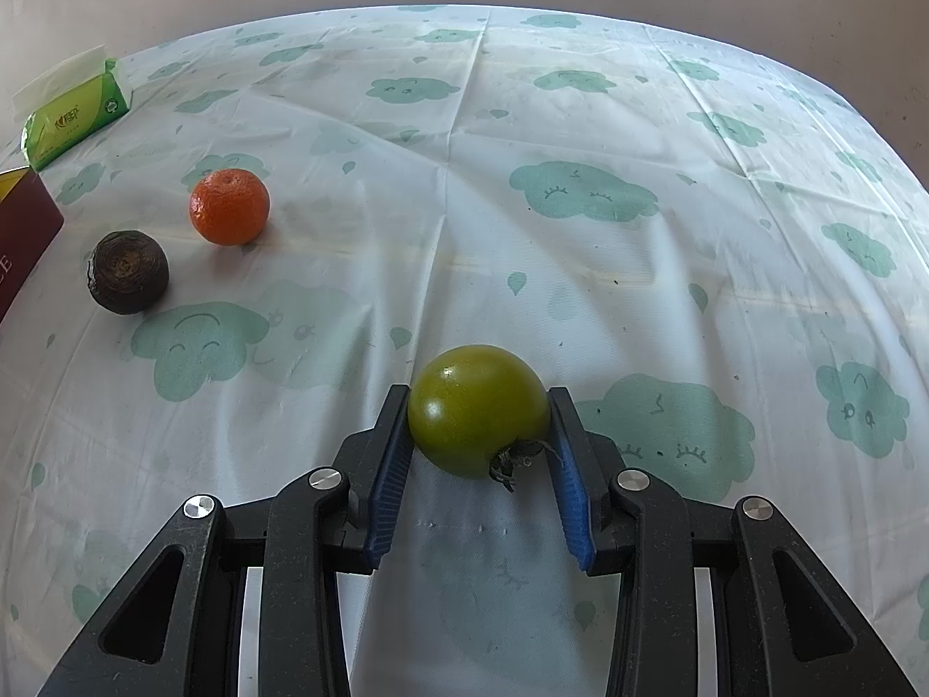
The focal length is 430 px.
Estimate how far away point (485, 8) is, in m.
0.432
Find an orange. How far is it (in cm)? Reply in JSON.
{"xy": [228, 206], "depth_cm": 15.7}
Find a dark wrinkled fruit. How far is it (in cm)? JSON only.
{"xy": [127, 266], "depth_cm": 13.9}
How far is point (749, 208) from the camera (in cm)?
19.7
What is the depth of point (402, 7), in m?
0.439
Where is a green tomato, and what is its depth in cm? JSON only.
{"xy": [475, 401], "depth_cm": 9.7}
